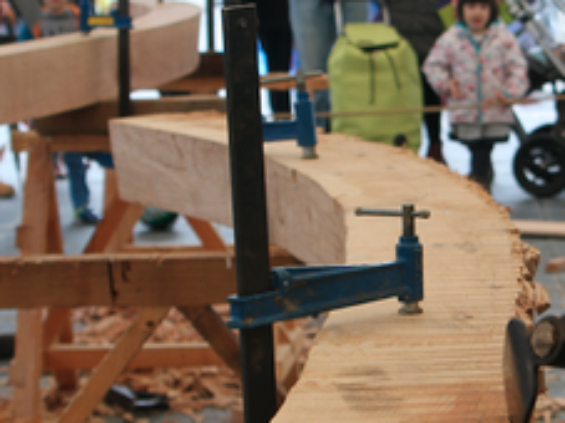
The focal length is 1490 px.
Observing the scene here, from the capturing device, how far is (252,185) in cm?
180

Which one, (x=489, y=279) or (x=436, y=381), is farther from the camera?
(x=489, y=279)

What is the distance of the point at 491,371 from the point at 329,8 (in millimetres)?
7141

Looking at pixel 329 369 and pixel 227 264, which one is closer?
pixel 329 369

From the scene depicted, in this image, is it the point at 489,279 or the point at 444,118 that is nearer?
the point at 489,279

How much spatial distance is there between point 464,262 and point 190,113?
6.61 ft

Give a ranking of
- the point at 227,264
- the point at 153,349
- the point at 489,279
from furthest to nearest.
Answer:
the point at 153,349 > the point at 227,264 > the point at 489,279

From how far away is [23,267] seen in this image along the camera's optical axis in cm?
342

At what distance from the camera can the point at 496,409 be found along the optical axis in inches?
67.2

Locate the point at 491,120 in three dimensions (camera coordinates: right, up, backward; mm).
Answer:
(1123, 489, -7963)

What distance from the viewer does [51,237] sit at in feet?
18.0

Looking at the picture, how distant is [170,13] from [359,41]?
1967 mm

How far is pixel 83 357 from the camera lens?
5.25 metres

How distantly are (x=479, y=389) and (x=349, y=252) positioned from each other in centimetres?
74

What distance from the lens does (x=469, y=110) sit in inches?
316

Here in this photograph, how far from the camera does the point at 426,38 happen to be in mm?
8591

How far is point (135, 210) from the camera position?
529 cm

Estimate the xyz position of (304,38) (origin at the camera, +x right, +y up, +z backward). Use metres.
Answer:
(0.14, 1.03, -8.91)

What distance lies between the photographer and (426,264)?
2456mm

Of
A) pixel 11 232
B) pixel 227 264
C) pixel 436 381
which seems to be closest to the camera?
pixel 436 381

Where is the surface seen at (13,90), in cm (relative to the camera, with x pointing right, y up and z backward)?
(-77, 35, -446)

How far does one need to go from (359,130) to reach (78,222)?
1.57m

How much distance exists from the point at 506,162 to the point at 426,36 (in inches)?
41.7
